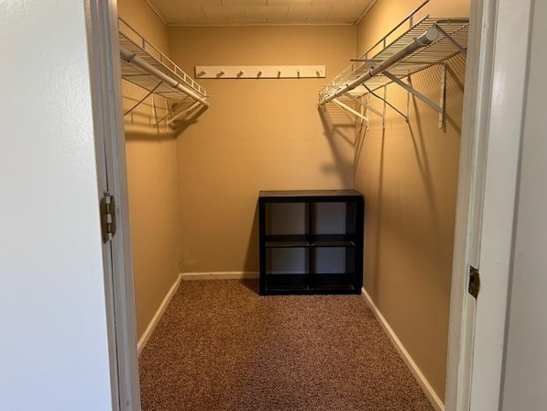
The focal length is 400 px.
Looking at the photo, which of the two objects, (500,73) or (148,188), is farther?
(148,188)

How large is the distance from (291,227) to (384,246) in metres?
1.08

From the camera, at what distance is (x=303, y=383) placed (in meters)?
2.11

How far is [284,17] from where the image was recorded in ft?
10.6

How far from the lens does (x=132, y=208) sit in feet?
7.52

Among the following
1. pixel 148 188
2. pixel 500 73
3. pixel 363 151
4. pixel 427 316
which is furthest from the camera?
pixel 363 151

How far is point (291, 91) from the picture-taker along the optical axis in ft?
11.4

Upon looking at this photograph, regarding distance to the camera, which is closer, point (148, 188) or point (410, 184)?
point (410, 184)

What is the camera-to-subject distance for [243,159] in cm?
358

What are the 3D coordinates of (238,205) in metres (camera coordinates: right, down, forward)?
(-0.31, 0.00, 3.65)

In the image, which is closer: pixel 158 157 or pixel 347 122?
pixel 158 157

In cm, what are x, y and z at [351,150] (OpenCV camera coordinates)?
(69, -48, 355)

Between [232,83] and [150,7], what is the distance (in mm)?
863

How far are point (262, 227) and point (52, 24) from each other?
2585 millimetres

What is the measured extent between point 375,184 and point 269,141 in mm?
1078

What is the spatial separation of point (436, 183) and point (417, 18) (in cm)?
88

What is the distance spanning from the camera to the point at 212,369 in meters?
2.25

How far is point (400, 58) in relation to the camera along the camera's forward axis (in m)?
1.57

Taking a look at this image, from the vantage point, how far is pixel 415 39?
1416mm

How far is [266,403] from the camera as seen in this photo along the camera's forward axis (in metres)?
1.95

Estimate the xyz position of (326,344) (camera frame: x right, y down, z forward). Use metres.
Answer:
(0.33, 0.87, 2.52)

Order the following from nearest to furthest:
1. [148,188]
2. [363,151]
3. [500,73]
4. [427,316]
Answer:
[500,73] < [427,316] < [148,188] < [363,151]

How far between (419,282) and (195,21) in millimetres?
2626
